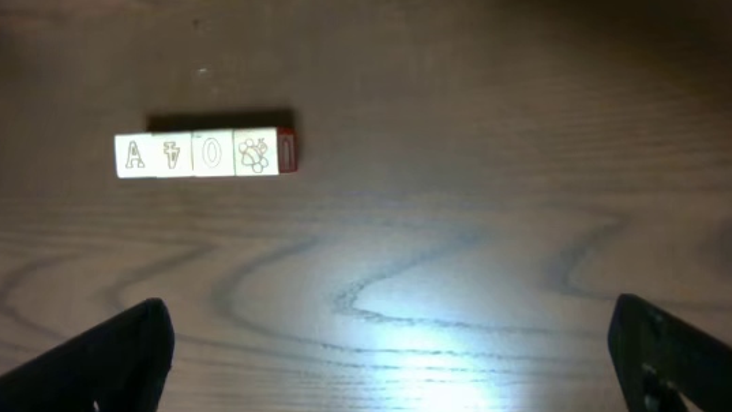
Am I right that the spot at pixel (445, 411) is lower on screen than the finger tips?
Yes.
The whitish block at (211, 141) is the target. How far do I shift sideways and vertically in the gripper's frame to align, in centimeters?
Left 11.1 centimeters, then down 2.8 centimeters.
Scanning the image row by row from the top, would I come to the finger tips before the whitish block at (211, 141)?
No.
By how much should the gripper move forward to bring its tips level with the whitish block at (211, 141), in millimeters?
195 millimeters.
